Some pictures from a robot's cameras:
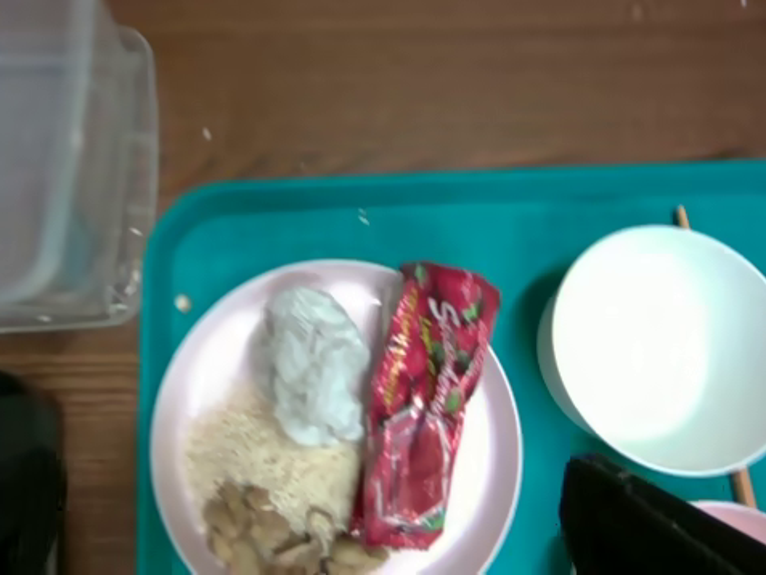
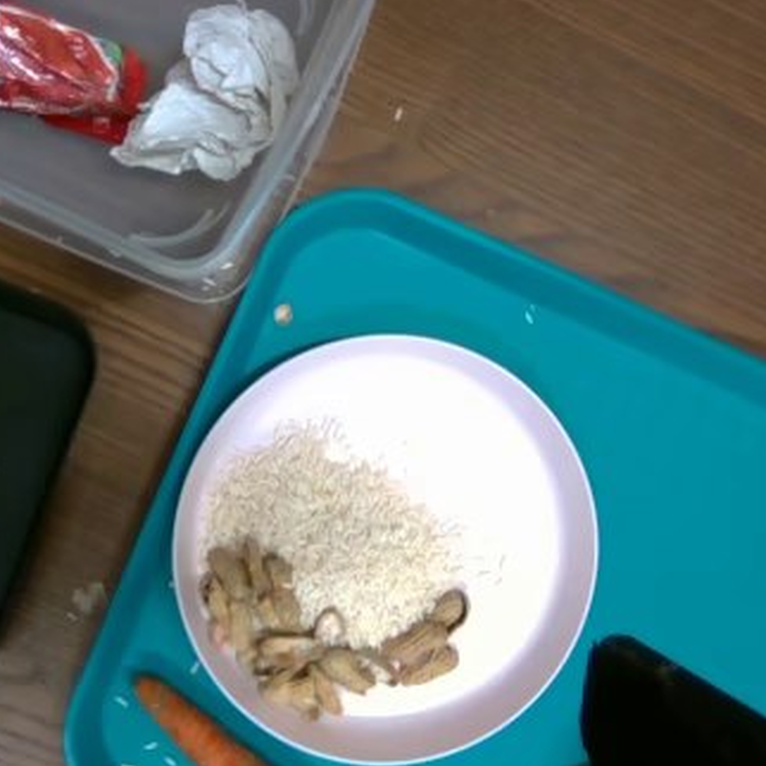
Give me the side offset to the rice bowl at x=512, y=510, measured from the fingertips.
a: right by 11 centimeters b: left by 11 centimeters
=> a
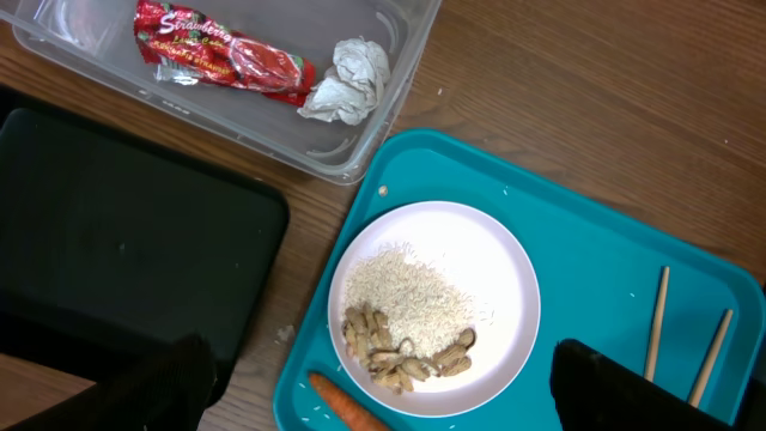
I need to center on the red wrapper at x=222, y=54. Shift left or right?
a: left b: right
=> a
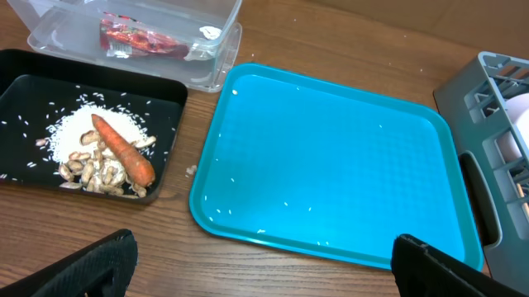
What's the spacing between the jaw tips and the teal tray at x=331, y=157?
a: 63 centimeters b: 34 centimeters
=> b
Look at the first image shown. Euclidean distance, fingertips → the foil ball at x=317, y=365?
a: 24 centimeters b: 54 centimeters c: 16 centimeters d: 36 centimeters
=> c
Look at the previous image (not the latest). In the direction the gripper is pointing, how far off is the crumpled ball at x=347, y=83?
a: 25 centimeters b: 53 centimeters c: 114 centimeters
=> a
